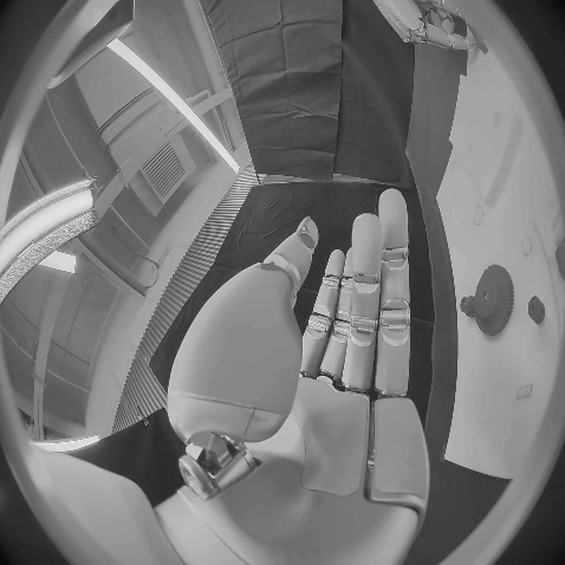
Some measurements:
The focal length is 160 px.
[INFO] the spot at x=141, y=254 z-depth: 1.48 m.
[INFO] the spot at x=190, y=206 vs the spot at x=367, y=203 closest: The spot at x=367, y=203.
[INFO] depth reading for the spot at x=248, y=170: 1.78 m.
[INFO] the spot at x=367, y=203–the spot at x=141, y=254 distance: 2.32 m.
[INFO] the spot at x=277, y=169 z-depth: 1.33 m.
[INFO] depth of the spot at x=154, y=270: 1.33 m.
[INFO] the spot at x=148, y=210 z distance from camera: 1.46 m.
